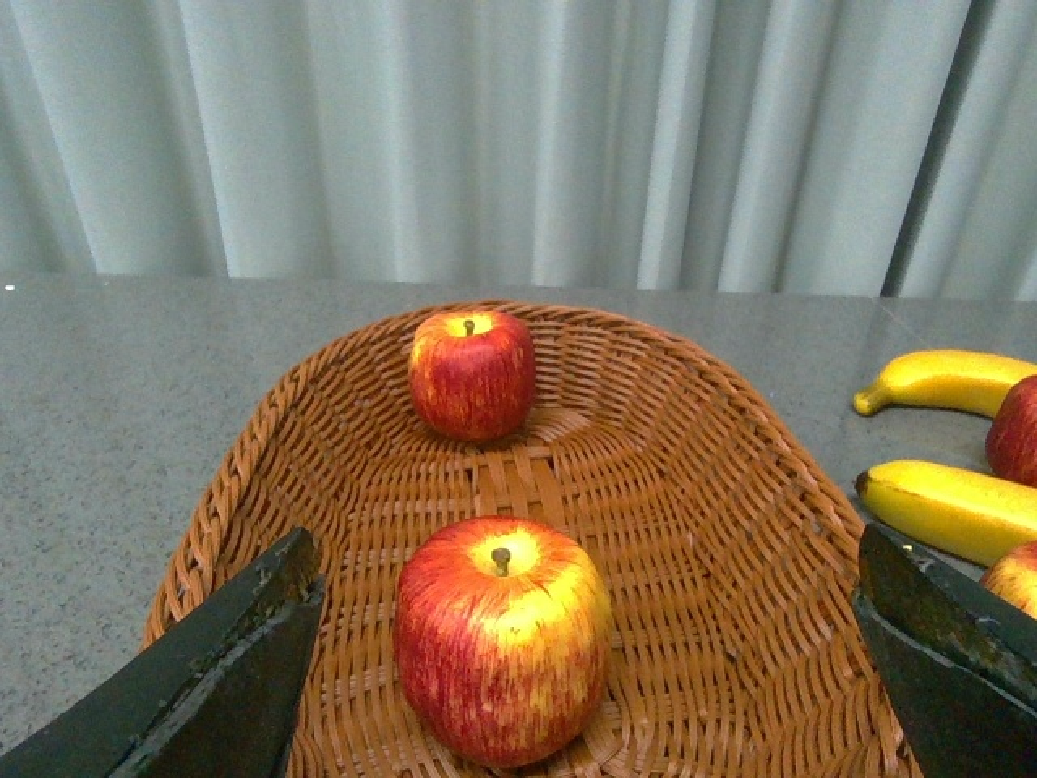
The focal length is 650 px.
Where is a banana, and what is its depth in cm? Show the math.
Position in the image: (956, 380)
Edges: (944, 407), (945, 350)
Apparent span = sqrt((945 - 944)**2 + (407 - 350)**2) = 57 px
Physical span ~ 3.9 cm
Depth = focal length * physical span / apparent span = 650 * 3.9 / 57 = 44.5 cm
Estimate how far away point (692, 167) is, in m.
0.592
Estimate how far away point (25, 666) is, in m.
0.253
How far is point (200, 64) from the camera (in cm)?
53.4
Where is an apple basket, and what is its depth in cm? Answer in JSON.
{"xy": [650, 453], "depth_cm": 35.9}
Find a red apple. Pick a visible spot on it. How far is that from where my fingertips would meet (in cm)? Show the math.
Where the fingertips would meet: at (574, 535), depth ~ 10.2 cm
Red apple: at (473, 363), depth ~ 32.5 cm
Ahead = object depth - fingertip depth = 32.5 - 10.2 = 22.3 cm
Right of the fingertips ~ -3.1 cm
Down from the fingertips ~ -3.9 cm
Straight-line distance = sqrt(ahead**2 + right**2 + down**2) = sqrt(22.3**2 + (-3.1)**2 + (-3.9)**2) = 22.8 cm
